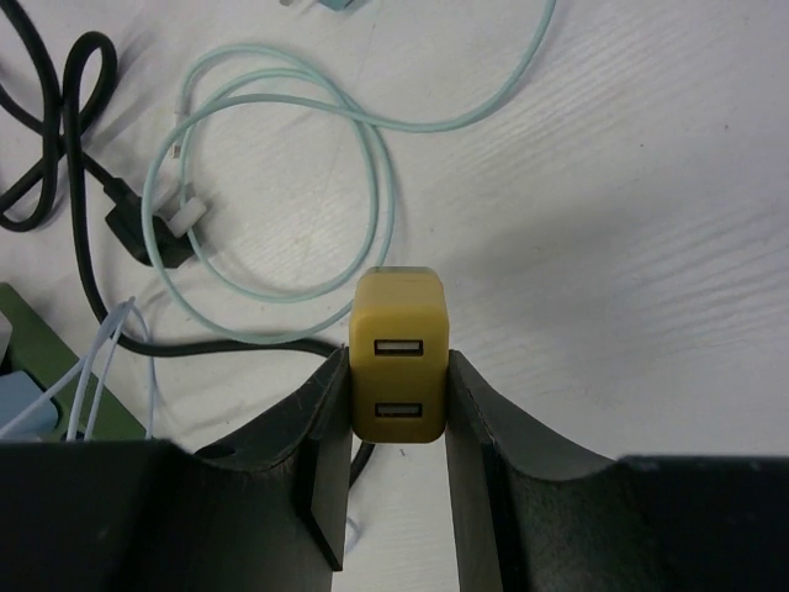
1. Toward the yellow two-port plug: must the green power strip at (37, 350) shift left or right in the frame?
right
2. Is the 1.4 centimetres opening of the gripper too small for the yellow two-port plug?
yes
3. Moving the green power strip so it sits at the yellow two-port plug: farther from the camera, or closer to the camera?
closer
